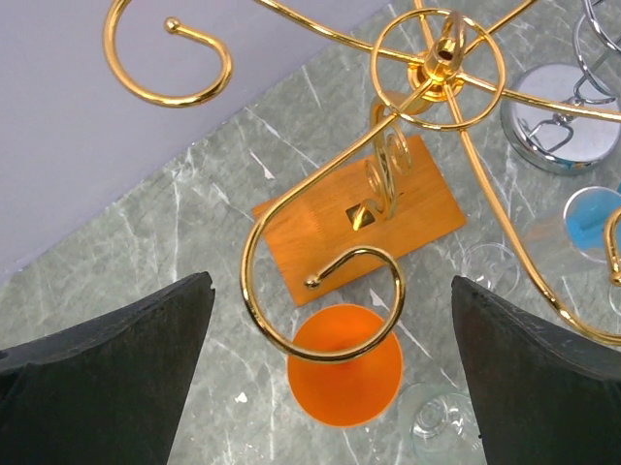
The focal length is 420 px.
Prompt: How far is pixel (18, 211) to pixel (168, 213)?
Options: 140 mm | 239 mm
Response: 140 mm

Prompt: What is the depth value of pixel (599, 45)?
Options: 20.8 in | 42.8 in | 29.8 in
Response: 20.8 in

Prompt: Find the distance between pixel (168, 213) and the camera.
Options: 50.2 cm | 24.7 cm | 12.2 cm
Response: 50.2 cm

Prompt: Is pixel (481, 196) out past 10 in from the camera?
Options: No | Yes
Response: Yes

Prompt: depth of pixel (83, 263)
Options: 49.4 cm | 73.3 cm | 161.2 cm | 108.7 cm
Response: 49.4 cm

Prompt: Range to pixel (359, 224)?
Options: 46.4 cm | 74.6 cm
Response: 46.4 cm

